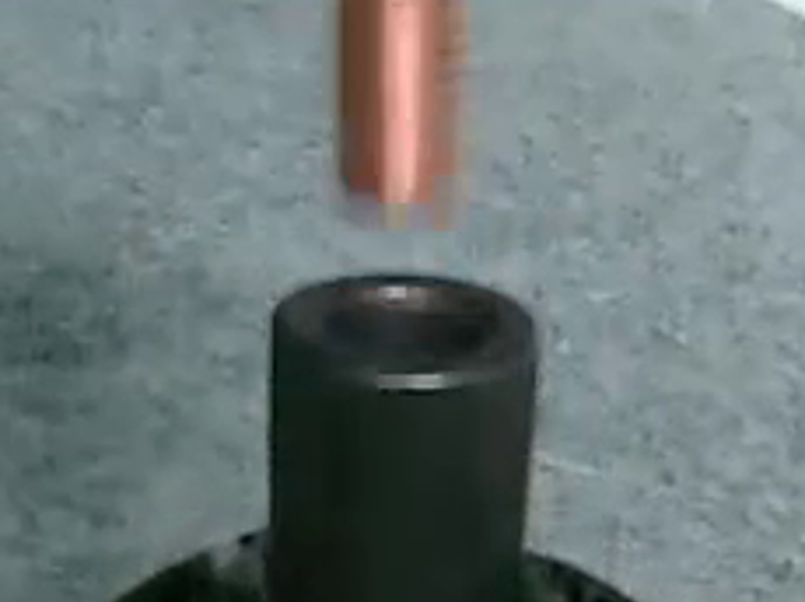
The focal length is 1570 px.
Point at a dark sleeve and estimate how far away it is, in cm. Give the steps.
Location: (404, 537)
Edge pixels: (260, 537), (522, 554)
Size in the image = √((522 − 260)² + (554 − 537)²) = 263 px
Physical size ≈ 2.0 cm
Depth = focal length × physical size ÷ size in the image = 1570 × 2.0 ÷ 263 = 11.9 cm
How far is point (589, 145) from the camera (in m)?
0.431
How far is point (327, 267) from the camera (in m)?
0.368
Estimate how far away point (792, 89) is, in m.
0.478
